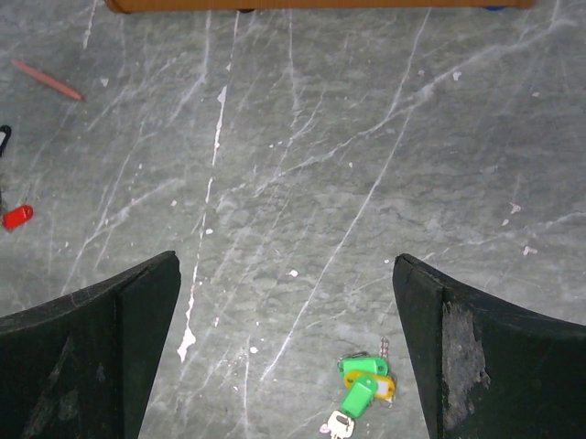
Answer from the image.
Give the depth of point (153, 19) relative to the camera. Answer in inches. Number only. 18.6
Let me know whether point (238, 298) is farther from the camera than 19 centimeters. yes
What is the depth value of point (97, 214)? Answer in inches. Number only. 18.1
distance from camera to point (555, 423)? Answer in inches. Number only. 2.4
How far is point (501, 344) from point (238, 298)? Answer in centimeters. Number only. 35.5
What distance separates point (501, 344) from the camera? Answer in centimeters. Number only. 6.9
